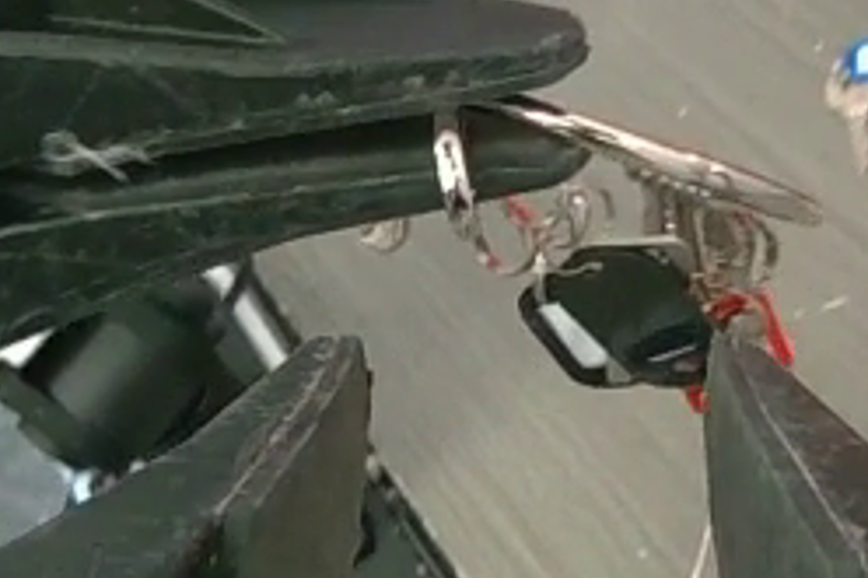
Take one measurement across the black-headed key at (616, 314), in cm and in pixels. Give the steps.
Real size ≈ 2.7 cm
Opposite edges: (616, 243), (616, 387)
Apparent size = 387 - 243 = 144 px
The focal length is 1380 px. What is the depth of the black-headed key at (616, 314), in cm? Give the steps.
Depth = focal length × real size / apparent size = 1380 × 2.7 / 144 = 25.9 cm
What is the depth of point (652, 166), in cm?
20.0
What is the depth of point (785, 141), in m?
0.646
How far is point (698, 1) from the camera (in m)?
0.706
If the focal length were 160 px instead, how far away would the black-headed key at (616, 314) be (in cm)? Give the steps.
Depth = focal length × real size / apparent size = 160 × 2.7 / 144 = 3.0 cm
